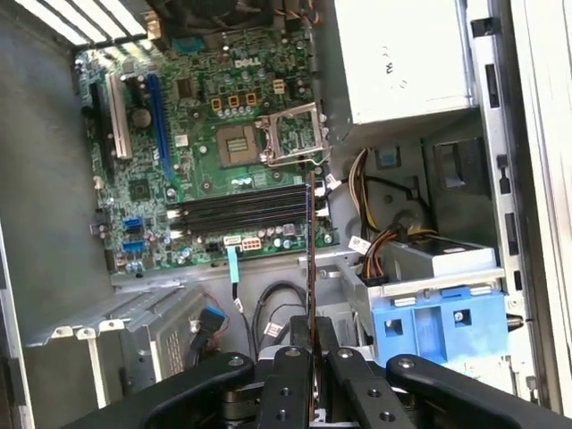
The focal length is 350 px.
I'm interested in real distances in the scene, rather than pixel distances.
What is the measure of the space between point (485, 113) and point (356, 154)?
166mm

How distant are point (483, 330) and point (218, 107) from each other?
30.5cm

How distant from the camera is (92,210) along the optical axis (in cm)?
37.0

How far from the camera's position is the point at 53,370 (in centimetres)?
28.0

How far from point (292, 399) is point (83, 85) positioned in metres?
0.405

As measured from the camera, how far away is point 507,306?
8.68 inches

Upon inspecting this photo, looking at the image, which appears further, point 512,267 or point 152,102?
point 152,102

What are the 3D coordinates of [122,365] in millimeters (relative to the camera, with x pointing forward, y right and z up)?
(389, -182, -164)

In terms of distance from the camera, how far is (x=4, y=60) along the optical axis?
28.1 centimetres

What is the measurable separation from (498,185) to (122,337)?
1.281ft

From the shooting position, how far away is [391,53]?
22.4 cm

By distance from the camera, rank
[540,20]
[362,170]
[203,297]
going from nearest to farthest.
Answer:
[540,20], [362,170], [203,297]

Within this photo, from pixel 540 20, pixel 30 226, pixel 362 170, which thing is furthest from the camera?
pixel 362 170

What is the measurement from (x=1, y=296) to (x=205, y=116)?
0.774 feet

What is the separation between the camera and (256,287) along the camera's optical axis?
1.282 feet

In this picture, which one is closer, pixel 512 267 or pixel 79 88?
pixel 512 267

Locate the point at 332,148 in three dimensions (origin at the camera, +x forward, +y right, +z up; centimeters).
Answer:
(34.2, 4.4, 6.8)

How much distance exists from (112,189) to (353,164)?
0.257 m

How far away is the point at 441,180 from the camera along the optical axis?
0.231 m

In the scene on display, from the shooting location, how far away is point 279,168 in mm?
371

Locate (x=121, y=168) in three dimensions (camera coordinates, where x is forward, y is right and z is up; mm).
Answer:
(372, -174, 53)

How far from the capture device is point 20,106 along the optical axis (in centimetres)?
29.0

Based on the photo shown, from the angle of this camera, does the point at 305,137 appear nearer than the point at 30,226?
No
